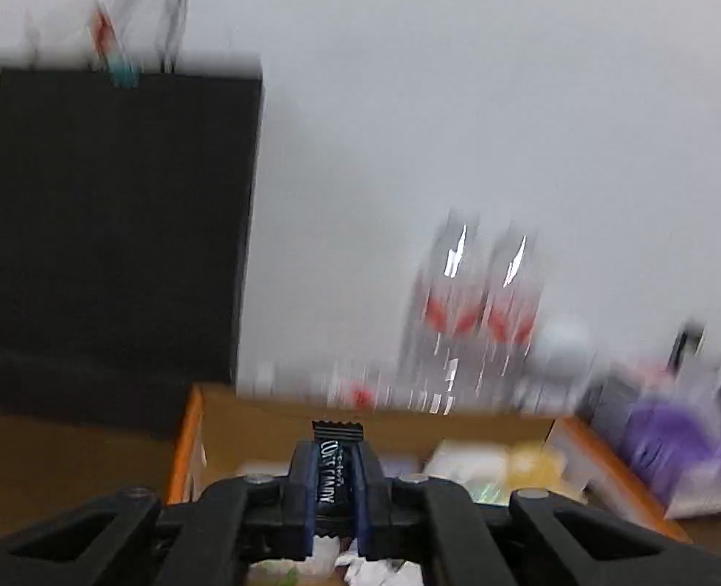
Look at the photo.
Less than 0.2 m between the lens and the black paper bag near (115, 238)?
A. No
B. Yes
A
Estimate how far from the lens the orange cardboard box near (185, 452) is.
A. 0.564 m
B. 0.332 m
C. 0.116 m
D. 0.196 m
B
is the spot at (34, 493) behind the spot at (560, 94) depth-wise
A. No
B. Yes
A
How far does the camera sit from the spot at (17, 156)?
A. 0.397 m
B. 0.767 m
A
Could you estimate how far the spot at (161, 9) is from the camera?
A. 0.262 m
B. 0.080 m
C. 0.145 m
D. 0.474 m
D
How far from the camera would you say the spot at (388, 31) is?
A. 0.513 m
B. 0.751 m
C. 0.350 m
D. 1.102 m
A
